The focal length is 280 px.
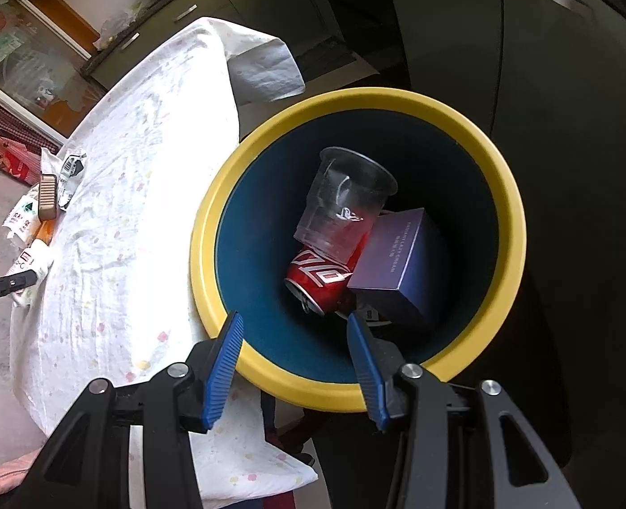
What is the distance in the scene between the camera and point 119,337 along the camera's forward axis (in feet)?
0.469

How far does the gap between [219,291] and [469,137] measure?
0.678 feet

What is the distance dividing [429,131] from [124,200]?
254 millimetres

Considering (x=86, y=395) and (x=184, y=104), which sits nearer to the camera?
(x=86, y=395)

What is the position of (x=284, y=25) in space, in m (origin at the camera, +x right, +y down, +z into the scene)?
(-0.130, -1.242, 1.108)

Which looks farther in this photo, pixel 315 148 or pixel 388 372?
pixel 315 148

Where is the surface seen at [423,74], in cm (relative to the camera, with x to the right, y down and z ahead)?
(34.2, -53.2, 64.4)

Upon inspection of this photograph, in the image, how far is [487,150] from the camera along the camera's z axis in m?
0.142

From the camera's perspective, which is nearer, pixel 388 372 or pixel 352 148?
pixel 388 372

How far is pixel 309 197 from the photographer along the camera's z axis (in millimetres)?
246

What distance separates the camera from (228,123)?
0.901 feet

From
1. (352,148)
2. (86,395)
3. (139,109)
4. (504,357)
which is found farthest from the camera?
(504,357)

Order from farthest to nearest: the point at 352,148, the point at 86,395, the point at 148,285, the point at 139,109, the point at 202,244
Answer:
the point at 139,109 > the point at 352,148 > the point at 202,244 > the point at 148,285 > the point at 86,395

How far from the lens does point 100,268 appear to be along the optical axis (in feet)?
0.575

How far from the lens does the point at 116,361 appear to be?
138 millimetres

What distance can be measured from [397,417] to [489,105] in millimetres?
641

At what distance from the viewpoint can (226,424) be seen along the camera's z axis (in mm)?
186

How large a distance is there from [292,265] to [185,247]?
10.2cm

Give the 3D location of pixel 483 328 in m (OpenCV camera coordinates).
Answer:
(0.086, 0.037, 0.115)

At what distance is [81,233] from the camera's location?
8.42 inches

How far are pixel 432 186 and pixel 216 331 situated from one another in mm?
204

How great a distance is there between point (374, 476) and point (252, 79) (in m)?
1.019

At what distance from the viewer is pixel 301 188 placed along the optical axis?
0.267 m
